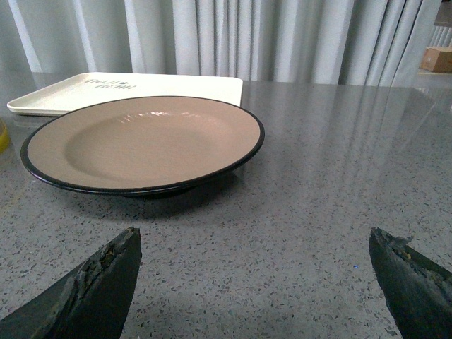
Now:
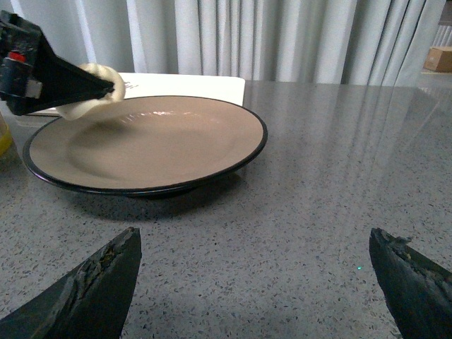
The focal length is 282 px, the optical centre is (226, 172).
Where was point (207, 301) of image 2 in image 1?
[205, 300]
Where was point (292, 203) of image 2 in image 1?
[289, 202]
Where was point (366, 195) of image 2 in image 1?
[362, 194]
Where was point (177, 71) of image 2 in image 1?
[175, 72]
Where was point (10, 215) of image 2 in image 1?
[8, 215]
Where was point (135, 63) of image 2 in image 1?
[133, 63]
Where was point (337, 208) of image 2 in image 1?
[334, 208]
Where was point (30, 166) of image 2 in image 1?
[28, 166]
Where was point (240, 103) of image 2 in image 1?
[237, 103]
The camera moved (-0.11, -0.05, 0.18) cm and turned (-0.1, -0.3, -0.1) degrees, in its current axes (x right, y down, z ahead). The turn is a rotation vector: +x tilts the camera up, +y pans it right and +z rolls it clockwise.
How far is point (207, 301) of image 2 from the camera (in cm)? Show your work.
In image 1: (205, 300)
Lens distortion: small
With the camera's turn undone = (205, 300) rotated by (0.1, 0.3, 0.1) degrees = (206, 299)
Shift in y = 299 - 301 = -2 px, too small to triangulate
Depth by eye: about 17.0 cm
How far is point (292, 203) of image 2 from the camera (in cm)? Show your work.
In image 1: (289, 202)
Lens distortion: small
With the camera's turn undone = (289, 202) rotated by (0.1, 0.3, 0.1) degrees = (290, 202)
Shift in x = 290 - 292 = -2 px, too small to triangulate
Depth by eye: about 25.9 cm
